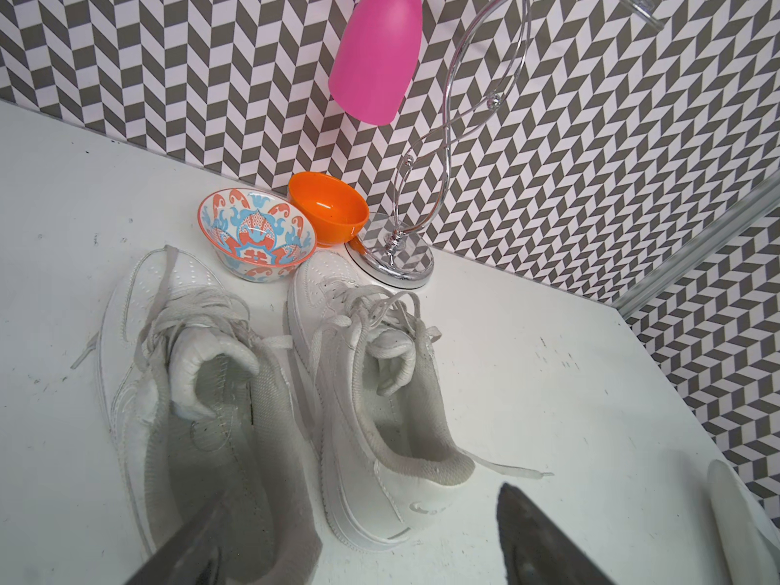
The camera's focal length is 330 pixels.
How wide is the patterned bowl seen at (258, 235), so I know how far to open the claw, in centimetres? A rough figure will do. 13 cm
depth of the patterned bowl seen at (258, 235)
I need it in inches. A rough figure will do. 16 in
